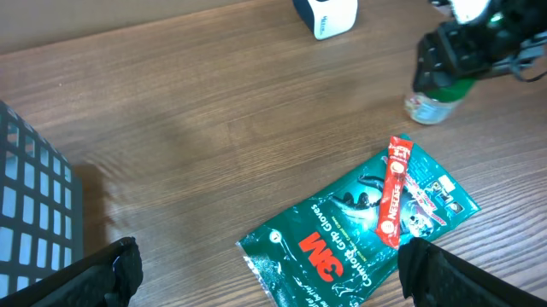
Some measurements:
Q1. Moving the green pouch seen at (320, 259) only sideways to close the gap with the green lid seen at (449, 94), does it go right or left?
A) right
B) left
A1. A) right

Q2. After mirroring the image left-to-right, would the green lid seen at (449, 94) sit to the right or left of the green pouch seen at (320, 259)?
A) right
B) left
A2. B) left

